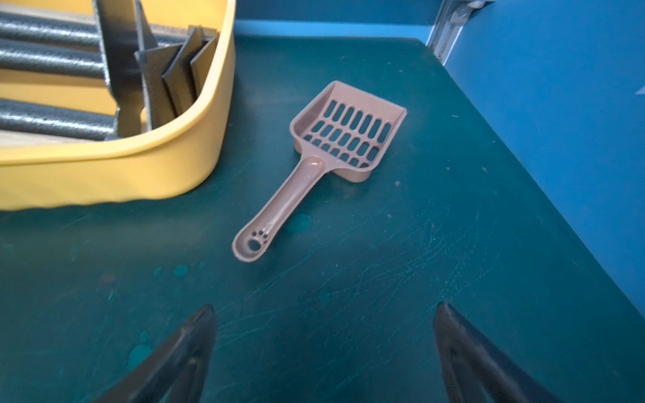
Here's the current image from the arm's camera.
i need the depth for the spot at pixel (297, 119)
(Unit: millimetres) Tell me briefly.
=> 217 mm, roughly.
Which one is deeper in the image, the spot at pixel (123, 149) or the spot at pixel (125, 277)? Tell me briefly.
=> The spot at pixel (125, 277).
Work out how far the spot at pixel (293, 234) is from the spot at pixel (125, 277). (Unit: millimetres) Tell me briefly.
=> 116 mm or so.
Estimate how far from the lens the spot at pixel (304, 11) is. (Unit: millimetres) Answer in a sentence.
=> I'd estimate 346 mm.
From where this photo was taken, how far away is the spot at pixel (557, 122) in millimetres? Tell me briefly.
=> Roughly 252 mm from the viewpoint.
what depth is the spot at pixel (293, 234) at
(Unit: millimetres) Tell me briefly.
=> 184 mm or so.
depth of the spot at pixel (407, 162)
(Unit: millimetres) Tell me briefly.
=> Depth: 240 mm.
